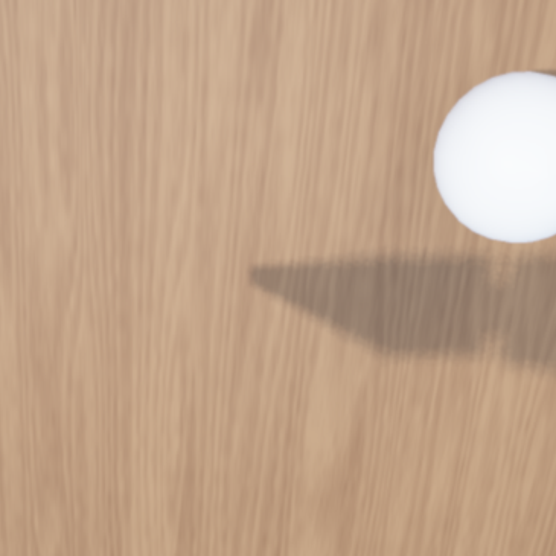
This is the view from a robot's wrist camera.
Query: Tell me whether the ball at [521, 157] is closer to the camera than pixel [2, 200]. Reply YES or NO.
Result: YES.
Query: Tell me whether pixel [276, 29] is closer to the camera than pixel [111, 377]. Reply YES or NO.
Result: YES.
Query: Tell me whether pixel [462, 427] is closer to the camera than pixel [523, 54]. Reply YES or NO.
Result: NO.
